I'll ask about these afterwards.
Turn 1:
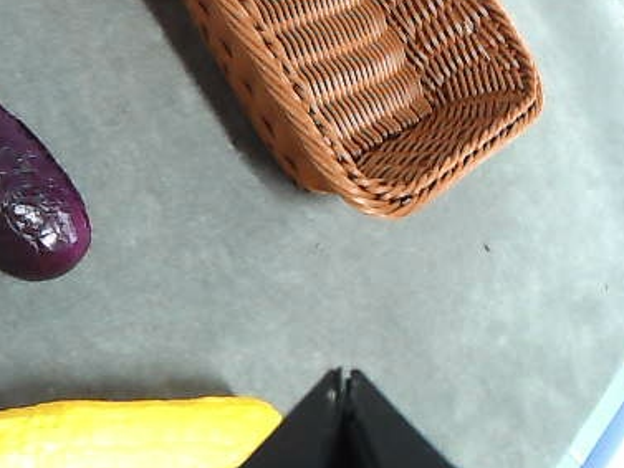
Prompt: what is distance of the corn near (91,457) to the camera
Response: 248 millimetres.

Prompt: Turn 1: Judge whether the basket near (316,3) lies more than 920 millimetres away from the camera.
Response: Nope.

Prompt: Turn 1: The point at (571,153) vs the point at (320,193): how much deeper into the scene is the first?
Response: 164 millimetres.

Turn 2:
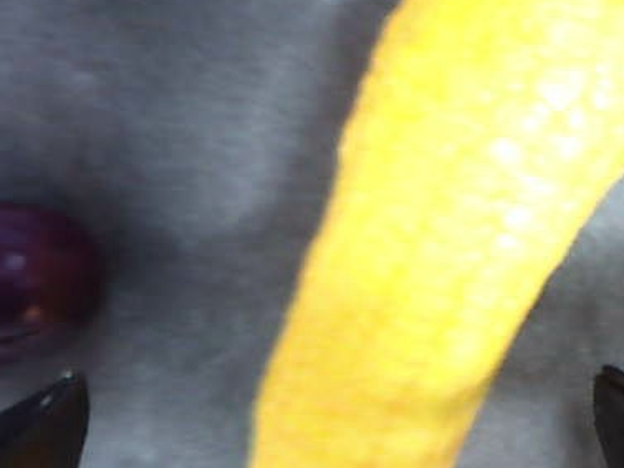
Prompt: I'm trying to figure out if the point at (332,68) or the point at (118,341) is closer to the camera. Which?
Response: The point at (332,68).

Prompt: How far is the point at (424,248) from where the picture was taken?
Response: 112 millimetres.

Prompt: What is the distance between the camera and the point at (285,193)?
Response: 163 millimetres.

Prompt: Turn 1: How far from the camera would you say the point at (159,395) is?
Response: 307 millimetres.

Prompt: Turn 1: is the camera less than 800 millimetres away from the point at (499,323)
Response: Yep.

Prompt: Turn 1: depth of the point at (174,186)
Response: 346 millimetres.

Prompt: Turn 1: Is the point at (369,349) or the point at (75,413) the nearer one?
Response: The point at (75,413).

